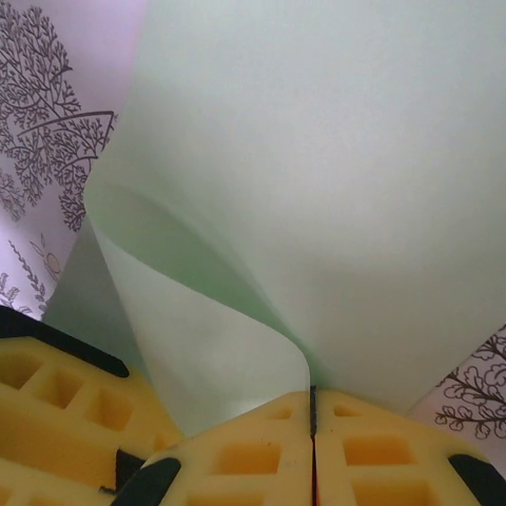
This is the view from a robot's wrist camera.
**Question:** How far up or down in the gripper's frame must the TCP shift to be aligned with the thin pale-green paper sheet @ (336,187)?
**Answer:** Up: 2.0 inches.

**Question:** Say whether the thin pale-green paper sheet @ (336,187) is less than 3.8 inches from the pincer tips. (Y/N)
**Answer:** Y.

